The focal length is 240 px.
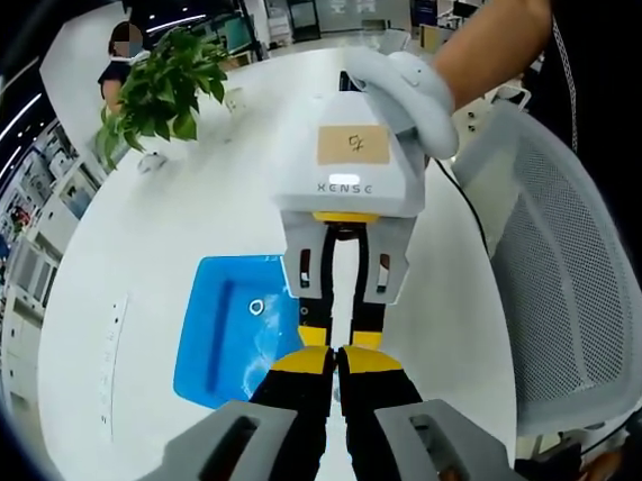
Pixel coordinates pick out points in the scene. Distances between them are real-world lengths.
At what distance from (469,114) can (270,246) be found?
2.448 m

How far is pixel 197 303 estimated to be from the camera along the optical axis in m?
0.239

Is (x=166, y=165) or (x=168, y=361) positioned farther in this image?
(x=166, y=165)

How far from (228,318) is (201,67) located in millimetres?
499

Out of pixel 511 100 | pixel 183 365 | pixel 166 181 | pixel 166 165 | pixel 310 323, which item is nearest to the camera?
pixel 310 323

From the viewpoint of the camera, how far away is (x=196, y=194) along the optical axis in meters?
0.429

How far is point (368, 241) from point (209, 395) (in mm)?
238

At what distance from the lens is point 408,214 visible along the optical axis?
0.093 meters

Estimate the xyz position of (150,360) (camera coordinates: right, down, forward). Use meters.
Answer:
(-0.250, 0.171, 0.244)

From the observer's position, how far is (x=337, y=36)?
156.33 inches

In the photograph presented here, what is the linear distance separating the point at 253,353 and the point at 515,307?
1.106 feet

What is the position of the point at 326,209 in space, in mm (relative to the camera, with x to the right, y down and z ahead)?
(2, -11, 88)

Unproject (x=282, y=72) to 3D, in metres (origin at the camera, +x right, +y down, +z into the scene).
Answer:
(-0.190, -0.783, 0.900)

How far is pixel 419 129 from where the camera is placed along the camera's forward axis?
7.9 centimetres

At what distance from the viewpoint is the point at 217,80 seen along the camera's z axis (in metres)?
0.423

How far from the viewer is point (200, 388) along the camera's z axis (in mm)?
206

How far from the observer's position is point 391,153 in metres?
0.077

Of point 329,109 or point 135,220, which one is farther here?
point 135,220

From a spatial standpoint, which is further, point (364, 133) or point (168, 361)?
point (168, 361)

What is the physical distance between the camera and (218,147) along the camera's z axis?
20.84 inches

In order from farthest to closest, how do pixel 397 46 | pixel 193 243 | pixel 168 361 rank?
pixel 397 46 > pixel 193 243 > pixel 168 361

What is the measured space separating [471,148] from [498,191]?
83 millimetres

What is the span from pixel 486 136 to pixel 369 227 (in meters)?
0.308
